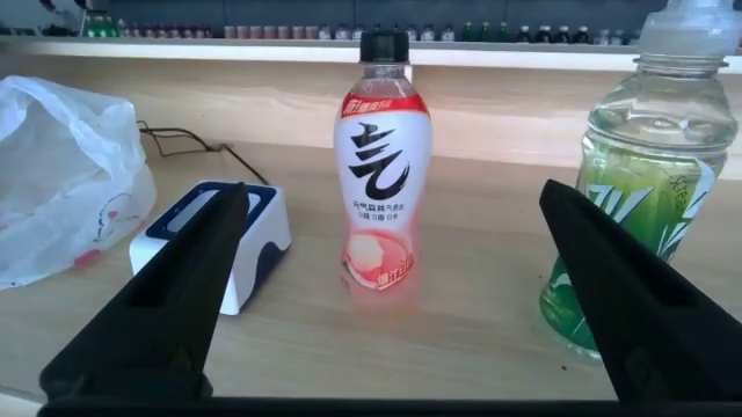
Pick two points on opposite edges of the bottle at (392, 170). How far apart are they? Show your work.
True size ~ 5.6 cm
Opposite edges: (339, 170), (426, 170)
Size in the image = 426 - 339 = 87 px
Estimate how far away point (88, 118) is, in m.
0.441
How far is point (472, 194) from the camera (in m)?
0.507
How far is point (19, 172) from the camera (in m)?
0.485
